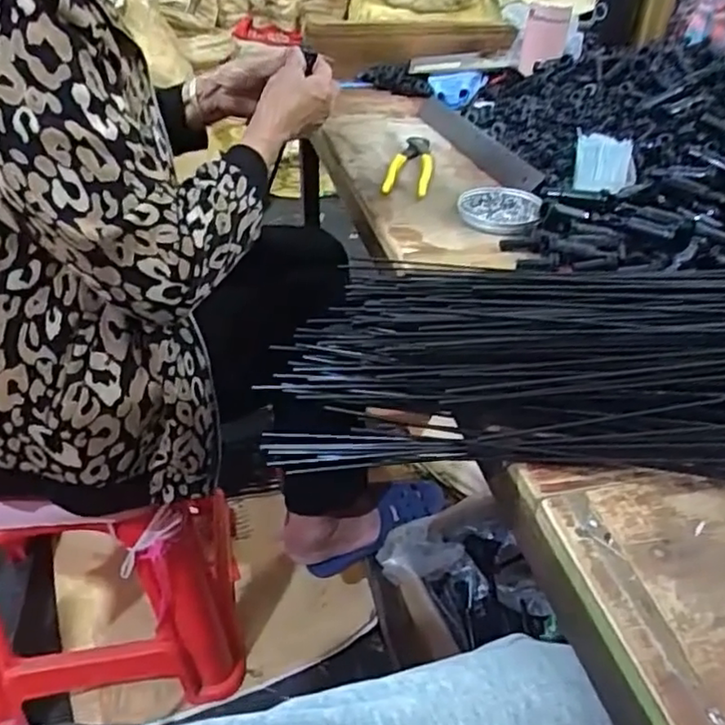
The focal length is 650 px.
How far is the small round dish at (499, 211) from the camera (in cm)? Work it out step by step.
Opposite edges: (456, 205), (539, 216)
True span parallel to the image plane ≈ 8.9 cm
Span in the image = √((539 − 456)² + (216 − 205)²) = 84 px
Distance = focal length × true span ÷ span in the image = 650 × 8.9 ÷ 84 = 68.9 cm
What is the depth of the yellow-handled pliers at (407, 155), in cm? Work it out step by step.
Opposite edges: (419, 136), (419, 199)
True span parallel to the image plane ≈ 7.6 cm
Span in the image = 199 − 136 = 63 px
Distance = focal length × true span ÷ span in the image = 650 × 7.6 ÷ 63 = 78.4 cm
